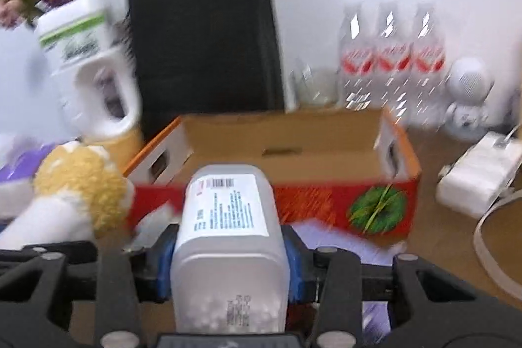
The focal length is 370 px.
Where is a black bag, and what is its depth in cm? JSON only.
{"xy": [203, 24], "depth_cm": 58.5}
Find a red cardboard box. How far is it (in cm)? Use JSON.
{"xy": [340, 167], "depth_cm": 50.4}
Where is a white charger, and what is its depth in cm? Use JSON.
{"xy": [470, 187], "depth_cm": 35.2}
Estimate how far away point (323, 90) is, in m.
0.642
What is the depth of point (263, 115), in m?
0.560
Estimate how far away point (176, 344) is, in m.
0.055
